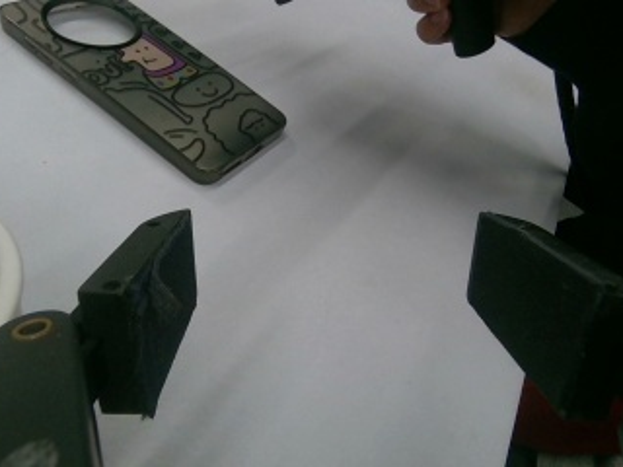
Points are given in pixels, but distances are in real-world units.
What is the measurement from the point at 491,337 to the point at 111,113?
0.237 metres

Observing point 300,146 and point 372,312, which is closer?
point 372,312

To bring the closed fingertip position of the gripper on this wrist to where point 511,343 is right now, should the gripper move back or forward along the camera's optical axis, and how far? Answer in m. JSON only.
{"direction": "back", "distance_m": 0.018}

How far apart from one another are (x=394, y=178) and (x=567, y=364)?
0.214 m

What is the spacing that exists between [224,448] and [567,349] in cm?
12.1

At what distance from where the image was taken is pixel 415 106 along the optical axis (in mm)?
349

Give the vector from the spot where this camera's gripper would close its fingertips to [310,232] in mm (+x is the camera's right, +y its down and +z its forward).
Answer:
(-5, -3, 116)

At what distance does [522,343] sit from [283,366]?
0.361 ft

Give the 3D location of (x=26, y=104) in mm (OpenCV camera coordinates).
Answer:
(-148, -67, 210)

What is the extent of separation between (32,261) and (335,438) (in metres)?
0.142

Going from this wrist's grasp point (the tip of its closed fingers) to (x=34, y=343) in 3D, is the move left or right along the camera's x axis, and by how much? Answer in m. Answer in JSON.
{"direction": "left", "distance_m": 0.045}

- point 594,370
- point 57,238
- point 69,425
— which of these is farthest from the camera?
point 57,238

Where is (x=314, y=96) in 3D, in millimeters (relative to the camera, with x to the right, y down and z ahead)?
(2, -100, 307)

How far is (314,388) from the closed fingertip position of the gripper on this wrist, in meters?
0.091

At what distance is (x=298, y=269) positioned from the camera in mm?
211

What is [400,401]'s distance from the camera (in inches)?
7.44

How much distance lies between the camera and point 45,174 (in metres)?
0.191

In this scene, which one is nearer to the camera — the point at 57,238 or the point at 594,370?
the point at 594,370

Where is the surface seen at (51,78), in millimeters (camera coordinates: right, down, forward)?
(-145, -86, 227)

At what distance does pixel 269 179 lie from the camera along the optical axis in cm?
24.1

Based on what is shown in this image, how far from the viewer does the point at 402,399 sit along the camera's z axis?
19.0cm

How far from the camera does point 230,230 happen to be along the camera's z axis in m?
0.210

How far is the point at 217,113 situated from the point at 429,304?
6.26 inches

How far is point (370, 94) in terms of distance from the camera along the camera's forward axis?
33.6cm

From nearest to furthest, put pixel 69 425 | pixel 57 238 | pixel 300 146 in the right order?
pixel 69 425 < pixel 57 238 < pixel 300 146

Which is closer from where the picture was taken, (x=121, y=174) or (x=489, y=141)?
(x=121, y=174)

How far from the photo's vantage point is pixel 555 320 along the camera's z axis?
8.1 centimetres
